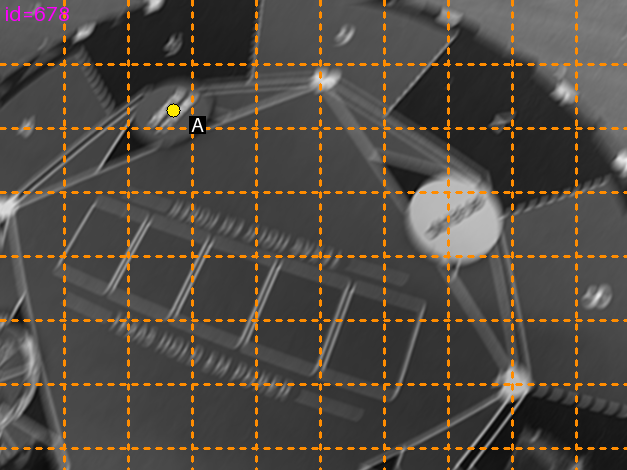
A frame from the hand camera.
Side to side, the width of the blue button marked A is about 4.9 cm.
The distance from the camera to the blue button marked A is 31.3 cm.
